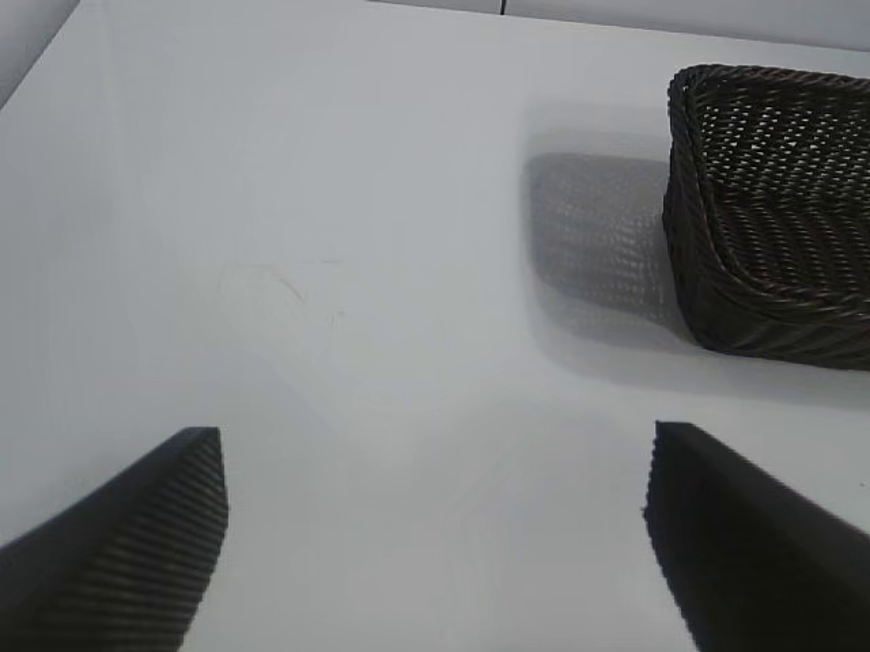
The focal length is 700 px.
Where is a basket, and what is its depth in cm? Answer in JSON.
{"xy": [766, 218], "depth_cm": 51.0}
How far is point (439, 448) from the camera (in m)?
0.384
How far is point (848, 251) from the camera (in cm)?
49.1
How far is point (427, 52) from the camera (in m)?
0.623
